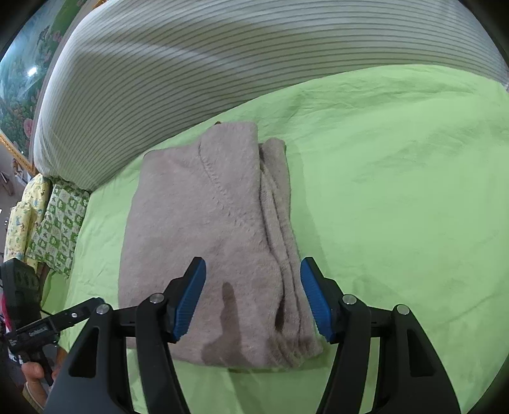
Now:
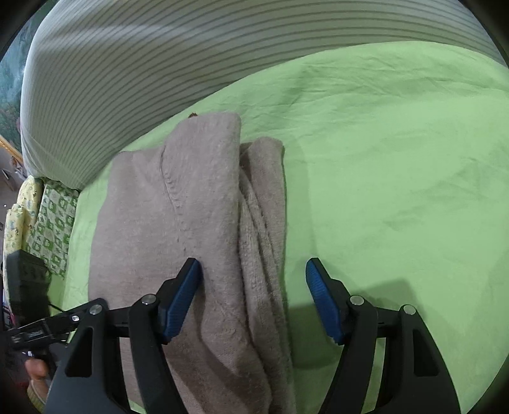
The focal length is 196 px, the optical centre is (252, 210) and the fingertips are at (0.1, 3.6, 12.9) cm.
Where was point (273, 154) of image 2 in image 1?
[279, 148]
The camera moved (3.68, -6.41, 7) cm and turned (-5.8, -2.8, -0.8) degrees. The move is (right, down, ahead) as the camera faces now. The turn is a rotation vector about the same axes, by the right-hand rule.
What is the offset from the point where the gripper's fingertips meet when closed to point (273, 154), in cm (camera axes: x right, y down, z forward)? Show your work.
In image 1: (279, 148)
Lens distortion: too large to triangulate
Estimated depth ≈ 15.5 cm
Right of the camera ≈ 1.6 cm
Down from the camera ≈ -4.6 cm
Offset = (right, down, depth) − fingertips = (1.6, -4.6, 15.5) − (0.1, 3.6, 12.9) = (1.5, -8.2, 2.6) cm
Between the fingers? no
